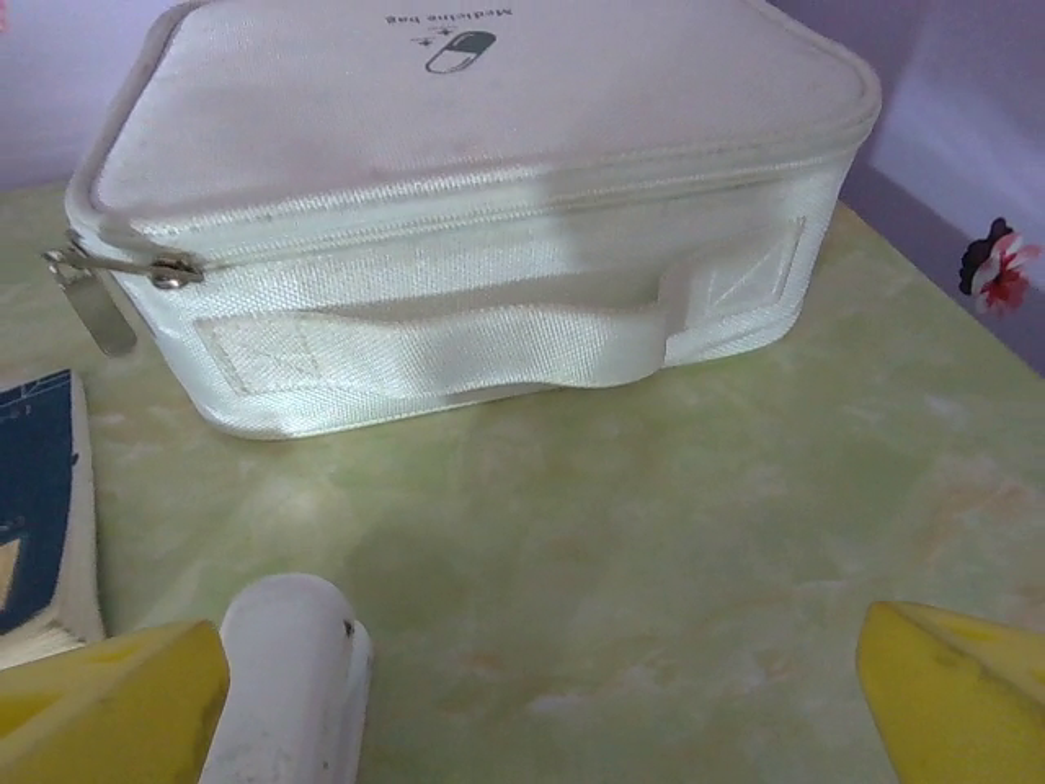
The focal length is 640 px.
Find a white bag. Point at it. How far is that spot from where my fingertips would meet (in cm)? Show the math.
Where the fingertips would meet: pixel (539, 642), depth ~ 9.3 cm
White bag: pixel (475, 213), depth ~ 17.5 cm
Ahead = object depth - fingertip depth = 17.5 - 9.3 = 8.2 cm
Right of the fingertips ~ -1.6 cm
Down from the fingertips ~ -8.6 cm
Straight-line distance = sqrt(ahead**2 + right**2 + down**2) = sqrt(8.2**2 + (-1.6)**2 + (-8.6)**2) = 12.0 cm
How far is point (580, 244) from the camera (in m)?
0.19
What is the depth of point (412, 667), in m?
0.18
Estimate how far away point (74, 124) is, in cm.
37.7
